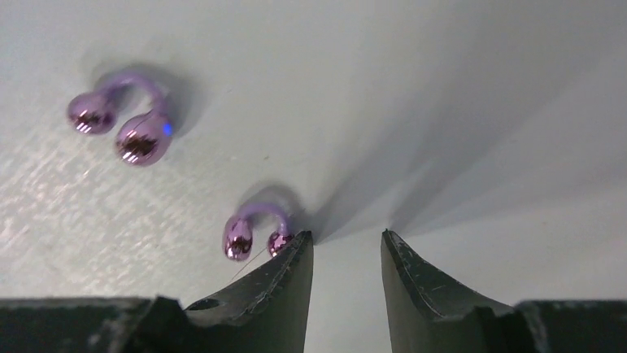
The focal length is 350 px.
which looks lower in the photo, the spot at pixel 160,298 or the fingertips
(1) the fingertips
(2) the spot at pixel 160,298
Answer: 2
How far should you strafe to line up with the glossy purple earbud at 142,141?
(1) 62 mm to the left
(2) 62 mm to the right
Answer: 1
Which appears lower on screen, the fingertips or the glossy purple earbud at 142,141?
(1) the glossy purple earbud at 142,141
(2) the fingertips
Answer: 2
